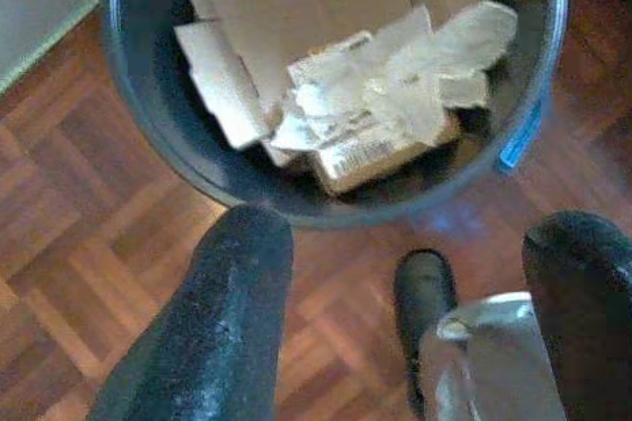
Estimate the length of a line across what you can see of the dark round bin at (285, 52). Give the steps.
True size: about 29.3 cm
Edges: (108, 52), (557, 52)
Size in pixels = 557 - 108 = 449 px
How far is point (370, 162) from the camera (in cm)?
44.4
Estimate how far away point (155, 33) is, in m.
0.412
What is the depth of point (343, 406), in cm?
62.7
